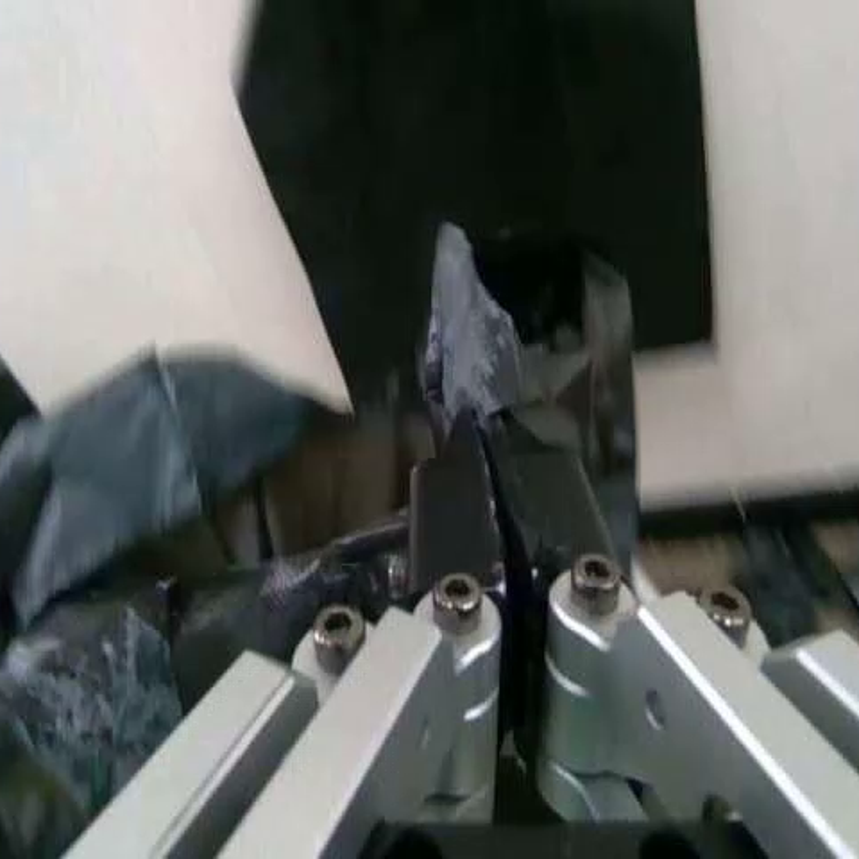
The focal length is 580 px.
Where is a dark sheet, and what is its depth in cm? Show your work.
Pixel: (480, 126)
Opposite edges: (276, 200), (705, 180)
Size in the image = √((705 - 276)² + (200 - 180)²) = 429 px
Physical size ≈ 31.2 cm
Depth = focal length · physical size / size in the image = 580 · 31.2 / 429 = 42.2 cm
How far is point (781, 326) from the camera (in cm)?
44.3
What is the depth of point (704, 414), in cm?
50.2
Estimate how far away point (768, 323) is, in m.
0.443
